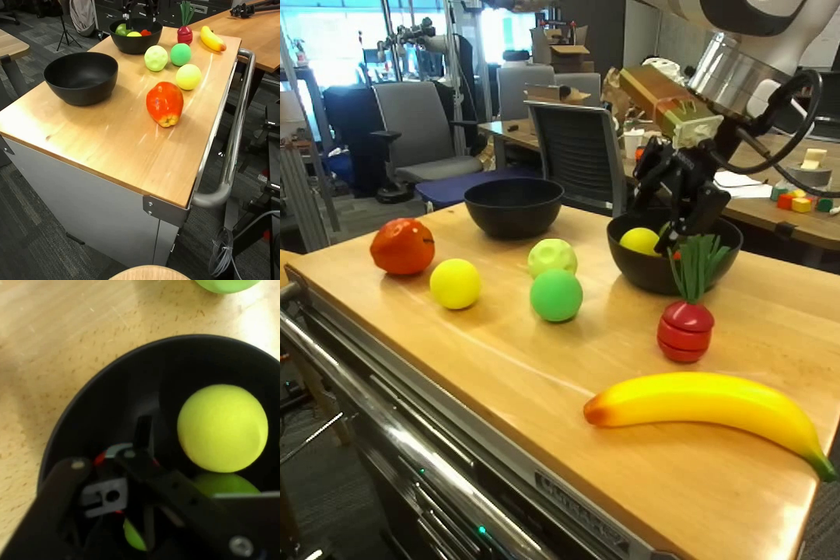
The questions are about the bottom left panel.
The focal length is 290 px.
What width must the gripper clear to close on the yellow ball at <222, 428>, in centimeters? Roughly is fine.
Probably around 6 cm.
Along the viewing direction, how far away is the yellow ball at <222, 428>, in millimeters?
Roughly 172 mm from the viewpoint.
